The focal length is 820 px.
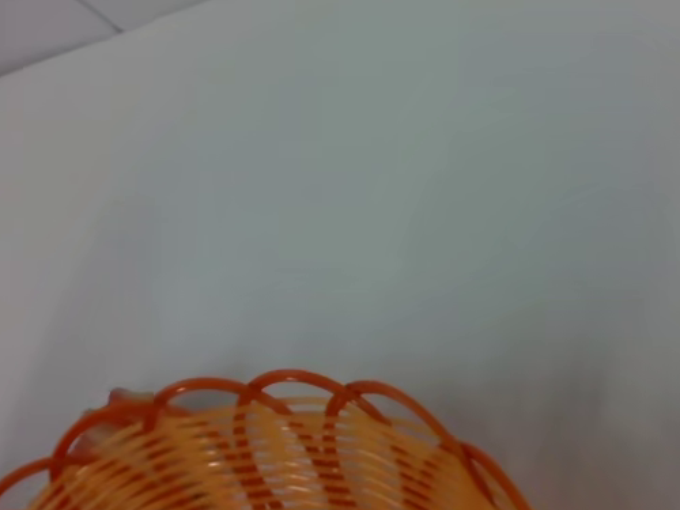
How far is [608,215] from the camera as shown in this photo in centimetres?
26.9

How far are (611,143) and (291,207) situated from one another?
150mm

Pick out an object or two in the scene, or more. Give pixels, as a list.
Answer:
- basket (263, 484)

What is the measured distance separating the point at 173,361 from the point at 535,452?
7.39 inches

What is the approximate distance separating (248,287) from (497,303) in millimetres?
130

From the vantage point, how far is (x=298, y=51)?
1.417 ft

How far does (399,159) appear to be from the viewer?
1.133ft

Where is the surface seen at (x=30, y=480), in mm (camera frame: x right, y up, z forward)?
(-147, -108, 406)

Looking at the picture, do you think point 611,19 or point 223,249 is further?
point 223,249

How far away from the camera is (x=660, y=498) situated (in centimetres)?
22.0

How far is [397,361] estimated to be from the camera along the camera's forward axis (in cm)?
29.7

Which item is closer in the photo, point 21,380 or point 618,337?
point 618,337

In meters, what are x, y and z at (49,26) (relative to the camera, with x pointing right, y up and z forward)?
(-0.195, 0.154, 0.569)

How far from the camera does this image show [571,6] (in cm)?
32.2

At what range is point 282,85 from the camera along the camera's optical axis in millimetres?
426

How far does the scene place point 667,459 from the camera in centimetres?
22.3

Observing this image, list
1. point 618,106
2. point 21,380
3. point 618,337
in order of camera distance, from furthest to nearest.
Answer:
point 21,380 > point 618,106 > point 618,337

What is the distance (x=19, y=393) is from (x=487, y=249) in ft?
0.92
